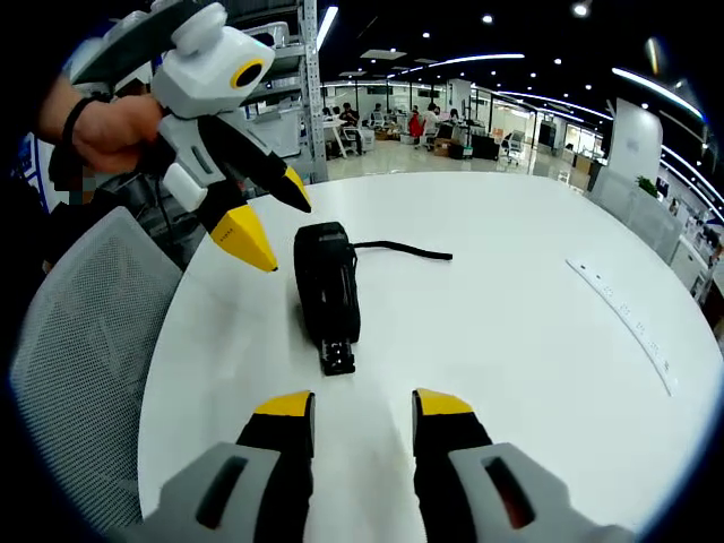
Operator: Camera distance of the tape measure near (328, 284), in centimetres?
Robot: It's 17.4 centimetres away.
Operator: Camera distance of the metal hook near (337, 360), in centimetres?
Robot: It's 18.0 centimetres away.
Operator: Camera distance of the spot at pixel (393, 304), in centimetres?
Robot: It's 23.6 centimetres away.
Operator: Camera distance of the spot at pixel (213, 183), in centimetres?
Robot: It's 11.8 centimetres away.
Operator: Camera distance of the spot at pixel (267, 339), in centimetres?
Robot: It's 20.7 centimetres away.
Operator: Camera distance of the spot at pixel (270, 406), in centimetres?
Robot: It's 8.6 centimetres away.
